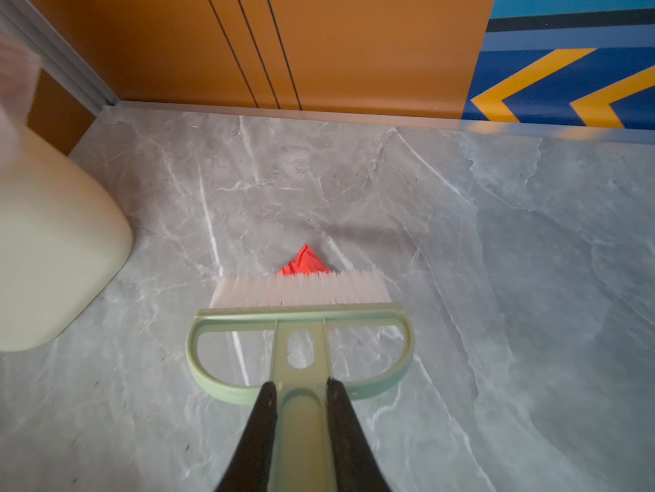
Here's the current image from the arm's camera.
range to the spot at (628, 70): 24.8 cm
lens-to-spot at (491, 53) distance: 26.2 cm
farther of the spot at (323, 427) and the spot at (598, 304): the spot at (598, 304)
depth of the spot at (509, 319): 22.2 cm
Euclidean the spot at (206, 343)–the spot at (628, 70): 42.4 cm
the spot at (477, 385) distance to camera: 20.9 cm
